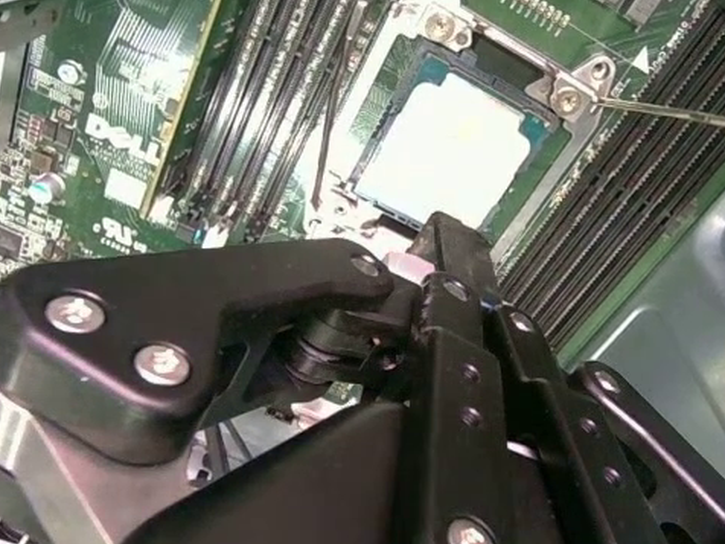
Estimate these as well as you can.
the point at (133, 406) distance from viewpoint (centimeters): 6.5
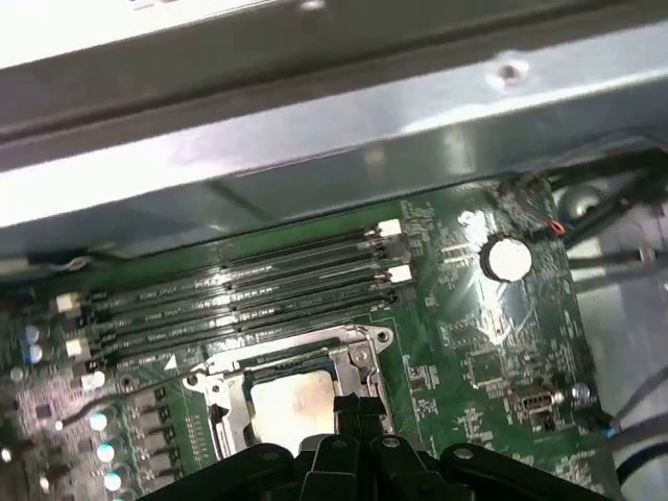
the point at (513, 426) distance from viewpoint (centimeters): 20.1
